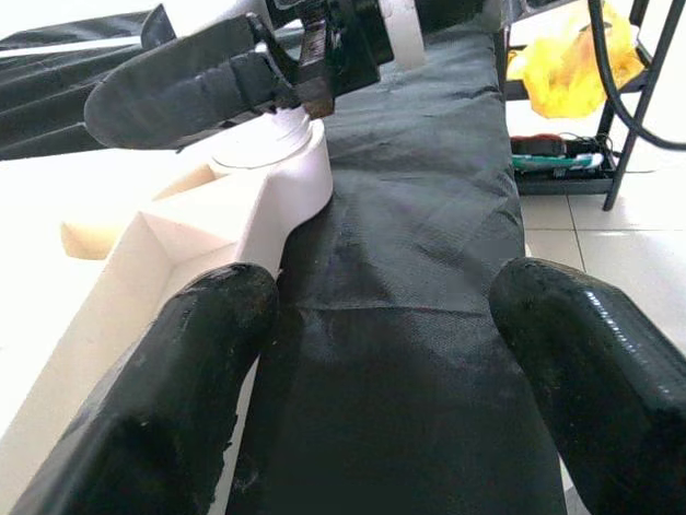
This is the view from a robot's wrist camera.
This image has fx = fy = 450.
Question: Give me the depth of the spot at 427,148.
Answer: 32.7 cm.

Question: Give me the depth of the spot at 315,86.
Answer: 13.7 cm.

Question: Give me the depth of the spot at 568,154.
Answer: 101.1 cm.

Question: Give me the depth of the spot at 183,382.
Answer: 6.3 cm.

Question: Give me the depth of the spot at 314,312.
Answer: 22.7 cm.

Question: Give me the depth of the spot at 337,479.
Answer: 16.5 cm.

